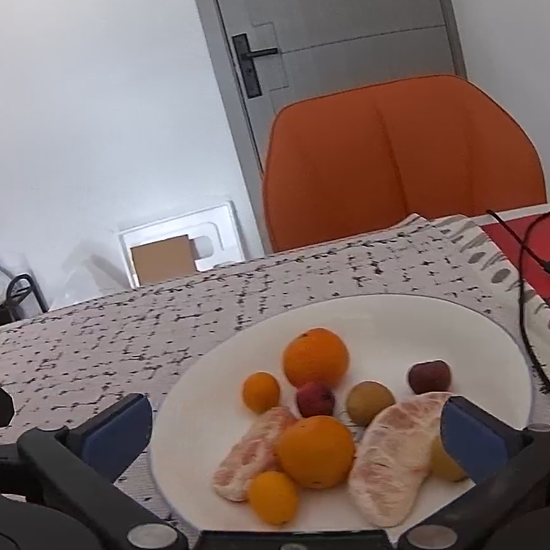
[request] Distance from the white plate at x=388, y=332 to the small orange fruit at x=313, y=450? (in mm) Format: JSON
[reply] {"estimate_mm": 118}
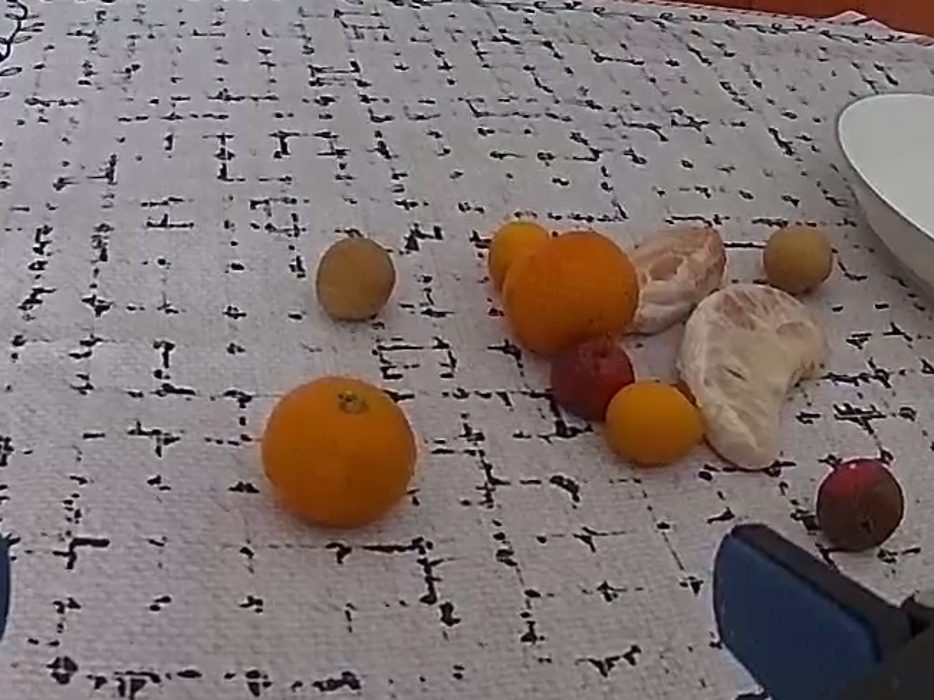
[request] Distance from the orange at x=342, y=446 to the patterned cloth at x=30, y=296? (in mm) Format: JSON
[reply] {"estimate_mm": 133}
